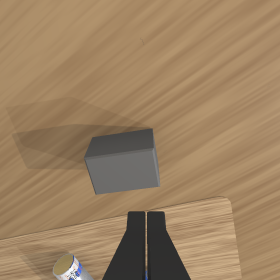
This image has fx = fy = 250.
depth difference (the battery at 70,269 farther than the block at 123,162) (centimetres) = 7.8
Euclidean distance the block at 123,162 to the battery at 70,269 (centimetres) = 15.3
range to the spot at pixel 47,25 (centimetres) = 17.3
